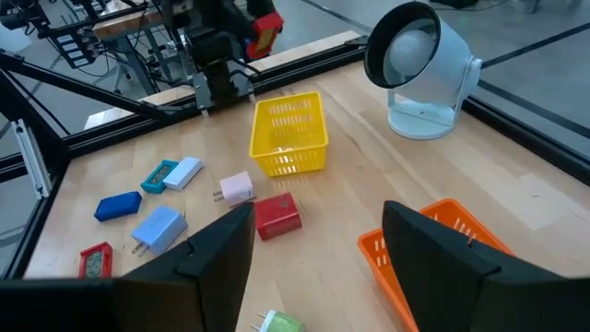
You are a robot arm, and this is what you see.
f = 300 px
Suppose the planner flips the frame vertically. Which side, left or right, holds the orange slotted plastic tray seen at (445, 211)?
=> right
Would packing the light blue block seen at (162, 226) away shrink the tally of items left of the gripper in the camera's view?
=> yes
